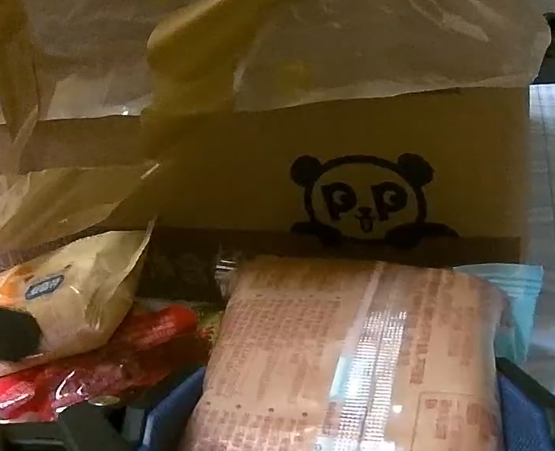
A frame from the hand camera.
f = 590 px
Judging by depth only, is pixel (325,423) nearer to the viewer than pixel (94,181)?

yes

dist the orange pack located at (64,298) to the brown wrapped bread pack located at (347,384)? Use a full sentence.

Measured point to point, the orange pack located at (64,298) and the brown wrapped bread pack located at (347,384) are 4.6 in apart.

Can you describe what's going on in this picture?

A large brownish package in clear, printed wrapping is in the foreground, with dark gripper parts on either side of it. Behind it is a cardboard box with a panda drawing and loose strips of clear tape along its top. A tan packet and a shiny red package lie to the left, and a bit of light blue wrapping shows on the right.

If you measured from the camera, would the orange pack located at (64,298) or the brown wrapped bread pack located at (347,384) be closer? Use a full sentence.

The nearer to the camera, of the orange pack located at (64,298) and the brown wrapped bread pack located at (347,384), is the brown wrapped bread pack.

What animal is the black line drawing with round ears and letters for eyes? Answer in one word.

Panda

Depth to pixel (524,239), please. Use a full sentence.

The z-distance from the camera to pixel (524,239) is 7.0 in.

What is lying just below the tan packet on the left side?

A shiny red package is just below the tan packet.

